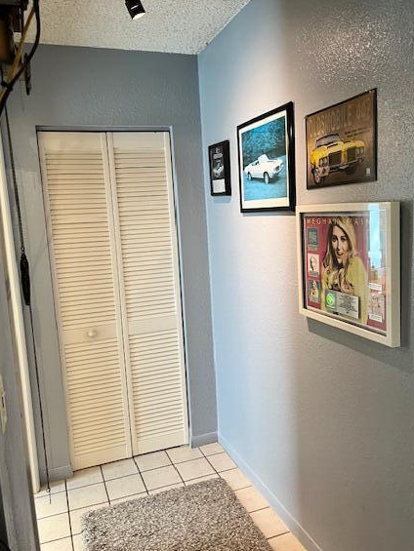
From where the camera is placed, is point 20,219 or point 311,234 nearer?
point 311,234

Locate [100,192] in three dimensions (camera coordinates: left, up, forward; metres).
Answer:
(0.64, 0.50, 2.79)

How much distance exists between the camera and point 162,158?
9.54ft

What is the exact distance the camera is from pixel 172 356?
10.1ft

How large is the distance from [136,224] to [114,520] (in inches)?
64.9

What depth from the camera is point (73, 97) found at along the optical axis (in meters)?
2.64

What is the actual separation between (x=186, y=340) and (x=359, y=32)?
6.80ft

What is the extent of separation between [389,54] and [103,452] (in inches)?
106

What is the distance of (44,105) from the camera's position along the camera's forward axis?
2.60 m

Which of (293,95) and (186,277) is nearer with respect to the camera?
(293,95)

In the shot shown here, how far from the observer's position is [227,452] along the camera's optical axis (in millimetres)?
3044

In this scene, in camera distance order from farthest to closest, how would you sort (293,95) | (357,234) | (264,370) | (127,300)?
(127,300) → (264,370) → (293,95) → (357,234)

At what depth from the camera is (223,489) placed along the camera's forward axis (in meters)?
2.62

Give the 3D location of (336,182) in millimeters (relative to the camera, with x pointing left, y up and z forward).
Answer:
(-463, 332, 1657)

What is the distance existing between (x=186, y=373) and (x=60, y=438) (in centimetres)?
87

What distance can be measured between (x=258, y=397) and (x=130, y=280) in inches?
41.9

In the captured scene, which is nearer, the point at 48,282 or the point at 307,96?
the point at 307,96

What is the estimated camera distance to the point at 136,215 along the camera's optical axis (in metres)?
2.89

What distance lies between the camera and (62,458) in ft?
9.38

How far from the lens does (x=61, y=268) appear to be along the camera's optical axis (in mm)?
2774

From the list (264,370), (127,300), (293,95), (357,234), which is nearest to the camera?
(357,234)

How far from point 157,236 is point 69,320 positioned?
2.43 ft

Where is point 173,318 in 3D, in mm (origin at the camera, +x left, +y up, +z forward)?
(220, -280, 3045)
